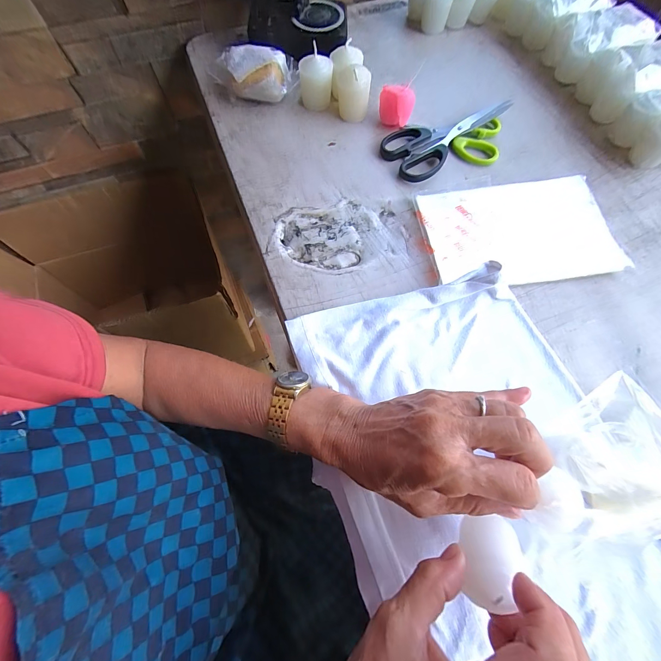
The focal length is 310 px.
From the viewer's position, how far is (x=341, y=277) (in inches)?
11.83

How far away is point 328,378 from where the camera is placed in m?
0.264

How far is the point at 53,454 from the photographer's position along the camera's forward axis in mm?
160

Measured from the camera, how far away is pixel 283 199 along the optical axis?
333 mm

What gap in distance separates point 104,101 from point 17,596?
636 millimetres

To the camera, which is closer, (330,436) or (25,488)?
(25,488)

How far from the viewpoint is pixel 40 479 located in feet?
0.498

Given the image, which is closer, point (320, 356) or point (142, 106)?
point (320, 356)

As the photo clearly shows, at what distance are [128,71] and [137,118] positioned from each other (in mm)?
71

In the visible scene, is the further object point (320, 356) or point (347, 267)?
point (347, 267)

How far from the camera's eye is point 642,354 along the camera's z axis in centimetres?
27.4

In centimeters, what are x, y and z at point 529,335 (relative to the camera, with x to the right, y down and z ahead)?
(17.8, 0.5, 27.5)

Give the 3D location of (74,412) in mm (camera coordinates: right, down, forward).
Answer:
(-152, 49, 183)

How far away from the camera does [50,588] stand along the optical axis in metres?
0.135

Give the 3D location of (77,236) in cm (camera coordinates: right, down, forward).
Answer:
(-53.2, -19.8, 64.8)

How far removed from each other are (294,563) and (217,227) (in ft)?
2.523

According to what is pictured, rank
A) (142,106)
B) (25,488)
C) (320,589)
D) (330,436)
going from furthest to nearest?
(142,106) → (320,589) → (330,436) → (25,488)

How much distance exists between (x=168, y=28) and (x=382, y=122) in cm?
36.2

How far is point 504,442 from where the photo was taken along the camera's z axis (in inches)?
6.61

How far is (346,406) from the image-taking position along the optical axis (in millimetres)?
227

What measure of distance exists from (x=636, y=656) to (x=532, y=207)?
0.358m

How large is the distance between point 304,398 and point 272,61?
0.382 meters

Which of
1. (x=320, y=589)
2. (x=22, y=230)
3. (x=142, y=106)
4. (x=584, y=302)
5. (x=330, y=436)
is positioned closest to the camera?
(x=330, y=436)
